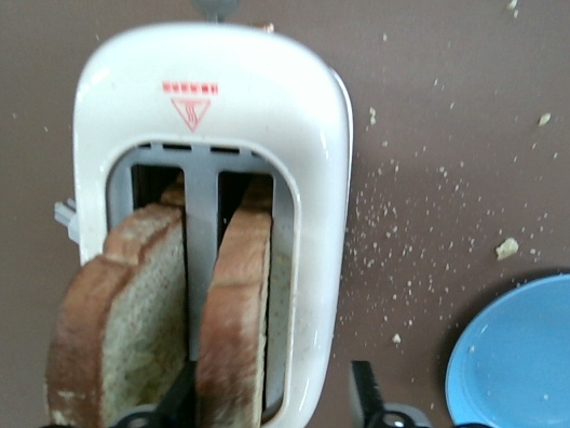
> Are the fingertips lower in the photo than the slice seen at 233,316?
yes
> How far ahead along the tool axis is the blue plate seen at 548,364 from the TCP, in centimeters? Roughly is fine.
19
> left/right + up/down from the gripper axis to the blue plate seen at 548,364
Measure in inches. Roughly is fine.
right 9, down 3
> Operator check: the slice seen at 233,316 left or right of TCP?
left
